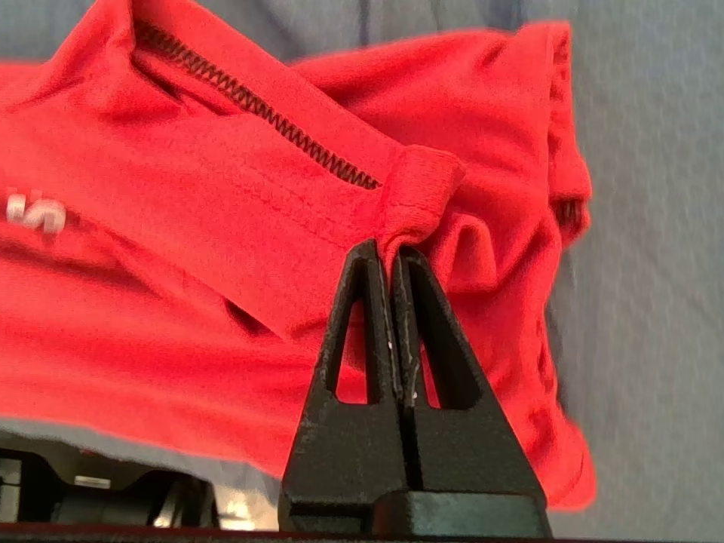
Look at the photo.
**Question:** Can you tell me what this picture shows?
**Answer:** A black two-fingered gripper is pinching a fold of a crumpled red garment that lies on a grey-blue surface.

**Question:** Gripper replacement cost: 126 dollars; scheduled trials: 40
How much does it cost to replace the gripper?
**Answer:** Replacing the gripper costs 126 dollars.

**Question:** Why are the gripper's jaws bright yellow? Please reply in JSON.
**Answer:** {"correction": "The gripper's jaws are not yellow; they are black."}

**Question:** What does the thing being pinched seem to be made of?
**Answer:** It seems to be made of soft, stretchy knit fabric.

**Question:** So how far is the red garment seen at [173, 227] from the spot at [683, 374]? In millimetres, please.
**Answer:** 202 mm

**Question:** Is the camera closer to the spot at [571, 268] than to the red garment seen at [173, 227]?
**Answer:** no

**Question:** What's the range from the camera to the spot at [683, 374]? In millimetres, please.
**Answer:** 195 mm

